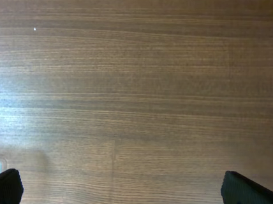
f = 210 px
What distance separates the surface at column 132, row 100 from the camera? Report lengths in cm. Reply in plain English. The depth of the surface at column 132, row 100 is 31.3 centimetres.
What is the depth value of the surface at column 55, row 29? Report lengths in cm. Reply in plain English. The estimated depth of the surface at column 55, row 29 from the camera is 32.4 centimetres.
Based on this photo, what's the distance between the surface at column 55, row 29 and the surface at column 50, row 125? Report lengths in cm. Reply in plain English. The vector from the surface at column 55, row 29 to the surface at column 50, row 125 has a length of 15.4 centimetres.
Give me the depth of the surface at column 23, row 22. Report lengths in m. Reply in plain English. The distance between the lens and the surface at column 23, row 22 is 0.326 metres.
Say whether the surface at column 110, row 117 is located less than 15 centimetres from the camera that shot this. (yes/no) no
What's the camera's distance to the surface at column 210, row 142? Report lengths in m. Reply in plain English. From the viewpoint of this photo, the surface at column 210, row 142 is 0.306 metres away.
